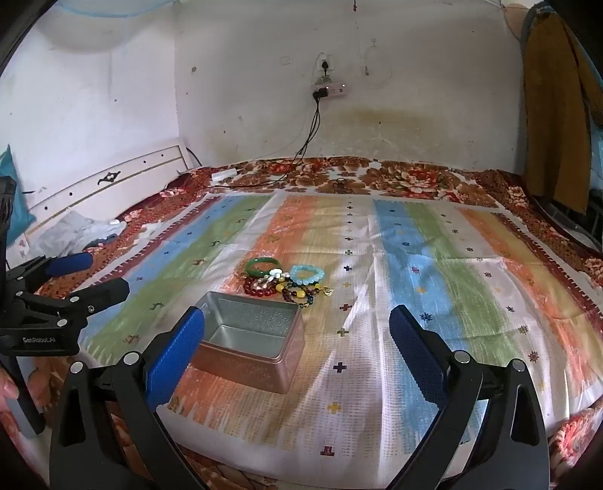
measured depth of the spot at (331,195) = 85.9 centimetres
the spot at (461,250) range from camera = 47.5 centimetres
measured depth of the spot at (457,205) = 75.6 centimetres
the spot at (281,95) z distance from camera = 101.4 centimetres
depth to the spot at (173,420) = 18.2 centimetres
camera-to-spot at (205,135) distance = 122.6 centimetres
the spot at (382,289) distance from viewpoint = 38.7 centimetres
